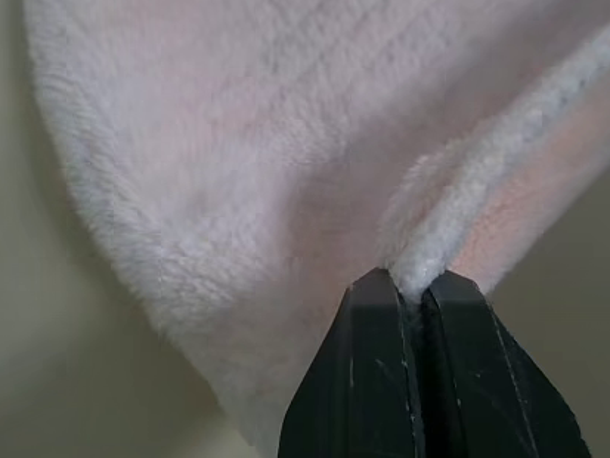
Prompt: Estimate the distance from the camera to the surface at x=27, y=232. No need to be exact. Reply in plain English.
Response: About 13 centimetres.

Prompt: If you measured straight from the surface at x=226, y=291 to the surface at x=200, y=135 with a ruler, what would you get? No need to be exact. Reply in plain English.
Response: ~4 centimetres

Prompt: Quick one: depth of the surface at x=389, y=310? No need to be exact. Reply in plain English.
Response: Around 8 centimetres.

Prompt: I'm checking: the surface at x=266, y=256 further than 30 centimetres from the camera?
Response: no

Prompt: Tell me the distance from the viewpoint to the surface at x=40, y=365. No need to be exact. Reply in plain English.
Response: The depth is 13 centimetres.

